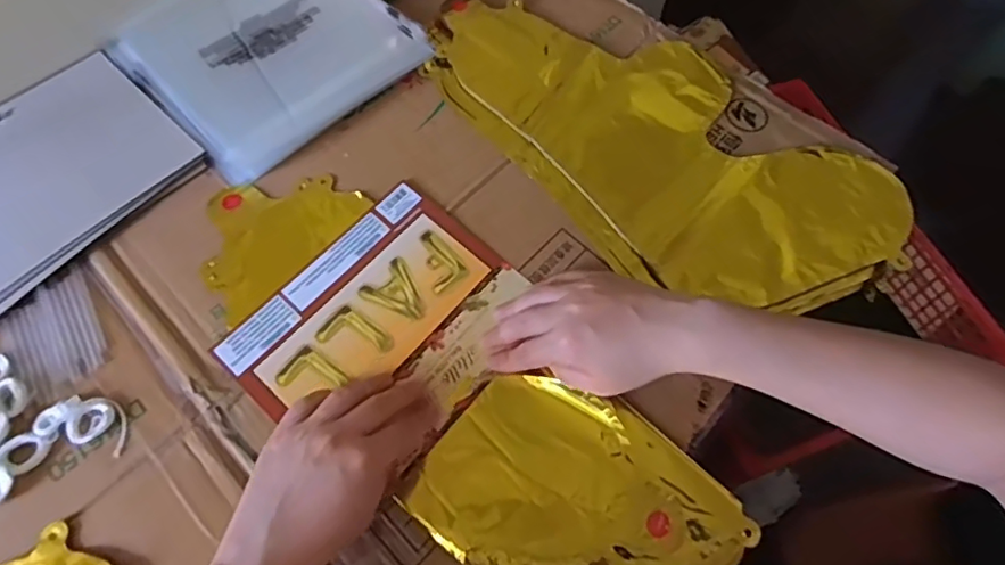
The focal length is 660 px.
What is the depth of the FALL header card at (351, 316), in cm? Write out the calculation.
Endpoints: (273, 419), (472, 232)
Actual size ≈ 20.0 cm
Size in the image = √((472 − 273)² + (419 − 232)²) = 273 px
Depth = focal length × actual size / size in the image = 660 × 20.0 / 273 = 48.4 cm
